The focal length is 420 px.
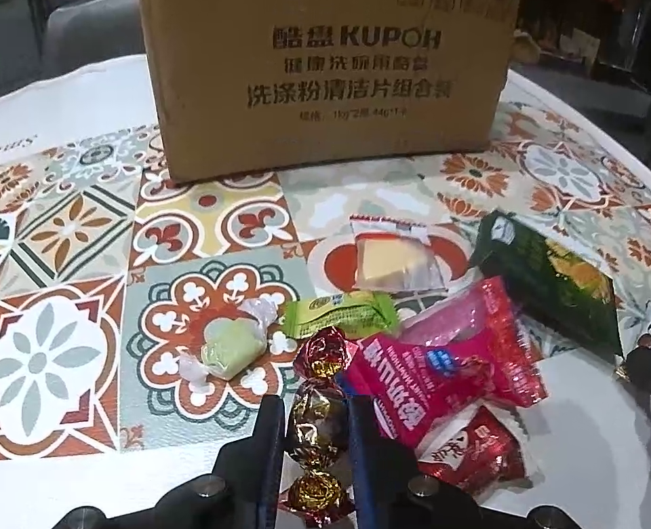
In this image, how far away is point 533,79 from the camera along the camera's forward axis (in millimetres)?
1955

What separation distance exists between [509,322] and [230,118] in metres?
0.18

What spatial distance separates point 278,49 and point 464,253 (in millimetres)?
151

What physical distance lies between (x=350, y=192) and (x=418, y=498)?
0.20 metres

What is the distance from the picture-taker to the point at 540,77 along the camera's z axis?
6.389ft

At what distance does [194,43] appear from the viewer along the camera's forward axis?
19.0 centimetres

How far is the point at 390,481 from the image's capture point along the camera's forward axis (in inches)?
3.16

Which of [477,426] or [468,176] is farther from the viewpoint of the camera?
[468,176]

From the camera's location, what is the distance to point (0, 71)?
1.07 meters

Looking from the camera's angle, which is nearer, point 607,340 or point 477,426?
point 477,426

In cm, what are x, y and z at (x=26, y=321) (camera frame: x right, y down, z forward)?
(-15.3, 2.6, 17.3)

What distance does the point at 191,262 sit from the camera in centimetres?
20.6

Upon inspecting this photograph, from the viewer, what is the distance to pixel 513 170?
290 mm

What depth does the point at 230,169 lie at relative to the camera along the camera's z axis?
0.25 m

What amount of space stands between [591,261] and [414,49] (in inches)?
6.63

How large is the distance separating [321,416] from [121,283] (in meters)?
0.14

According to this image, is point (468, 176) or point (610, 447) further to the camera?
point (468, 176)

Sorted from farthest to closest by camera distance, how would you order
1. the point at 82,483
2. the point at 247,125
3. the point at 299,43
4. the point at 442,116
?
the point at 442,116 → the point at 247,125 → the point at 299,43 → the point at 82,483

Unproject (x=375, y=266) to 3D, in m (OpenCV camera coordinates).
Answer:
(0.023, 0.001, 0.195)

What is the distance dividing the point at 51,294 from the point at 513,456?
0.23m

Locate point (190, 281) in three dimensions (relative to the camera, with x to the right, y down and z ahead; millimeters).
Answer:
(-66, 7, 197)

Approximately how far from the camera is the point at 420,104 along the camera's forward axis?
258mm

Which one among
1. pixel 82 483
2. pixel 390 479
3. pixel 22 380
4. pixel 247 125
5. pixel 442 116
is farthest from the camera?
pixel 442 116
